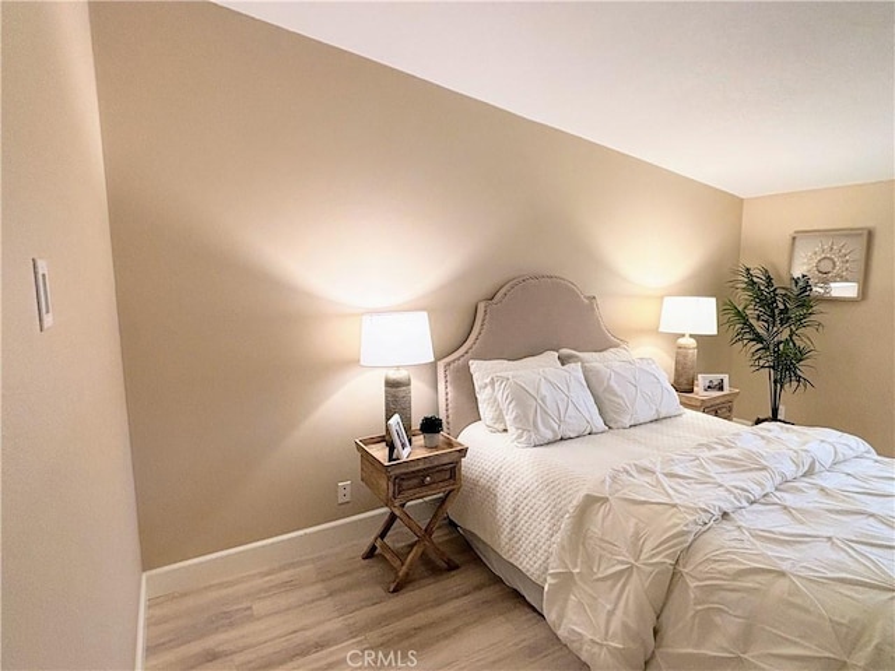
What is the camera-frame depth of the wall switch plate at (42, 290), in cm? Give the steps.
Opposite edges: (39, 258), (47, 329)
True size across the line of sight ≈ 12.7 cm
Apparent size = √((47 − 39)² + (329 − 258)²) = 71 px
Focal length ≈ 480 px
Distance = focal length × true size ÷ apparent size = 480 × 12.7 ÷ 71 = 85.9 cm
